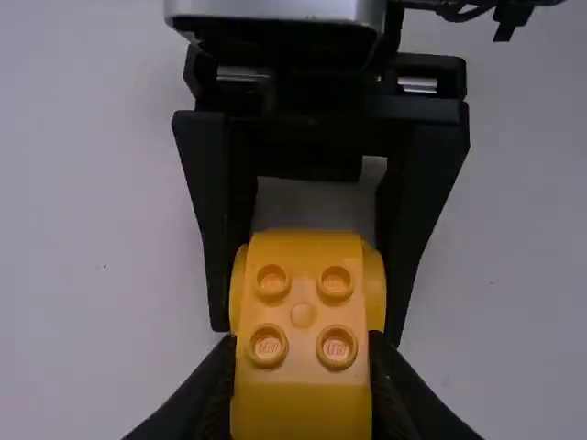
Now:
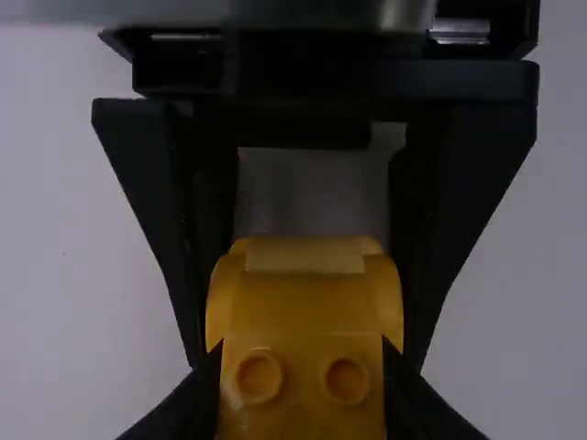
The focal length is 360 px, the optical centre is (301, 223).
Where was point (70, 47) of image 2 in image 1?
[119, 106]
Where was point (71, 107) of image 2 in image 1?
[115, 148]
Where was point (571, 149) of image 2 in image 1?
[518, 196]
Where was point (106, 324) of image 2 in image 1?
[127, 318]
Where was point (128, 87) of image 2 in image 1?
[164, 136]
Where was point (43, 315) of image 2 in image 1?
[70, 310]
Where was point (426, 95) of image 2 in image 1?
[401, 121]
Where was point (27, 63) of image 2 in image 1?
[82, 116]
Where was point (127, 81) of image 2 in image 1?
[164, 132]
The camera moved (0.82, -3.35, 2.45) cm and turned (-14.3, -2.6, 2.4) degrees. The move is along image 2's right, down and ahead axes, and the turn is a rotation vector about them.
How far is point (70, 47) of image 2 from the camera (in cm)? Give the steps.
Same point in image 1: (119, 106)
Lens distortion: small
Corrected for the turn = (119, 106) rotated by (14.3, 2.6, -2.4) degrees = (112, 8)
Shift in x = 112 - 70 = 42 px
Pixels from centre = 112 - 301 = -189 px
Depth = (focal length × move right - pixels from centre × move ahead) / shift = (360 × 0.82 - (-189) × 2.45) / 42 = (295.2 - (-463.05)) / 42 = 758.25 / 42 = 18.1 cm
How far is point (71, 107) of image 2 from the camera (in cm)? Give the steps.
Same point in image 1: (115, 148)
Lens distortion: small
Corrected for the turn = (115, 148) rotated by (14.3, 2.6, -2.4) degrees = (115, 58)
Shift in y = 58 - 107 = -49 px
Pixels from centre = 58 - 223 = -165 px
Depth = (focal length × move down - pixels from centre × move ahead) / shift = (360 × (-3.35) - (-165) × 2.45) / (-49) = (-1206 - (-404.25)) / (-49) = -801.75 / (-49) = 16.4 cm
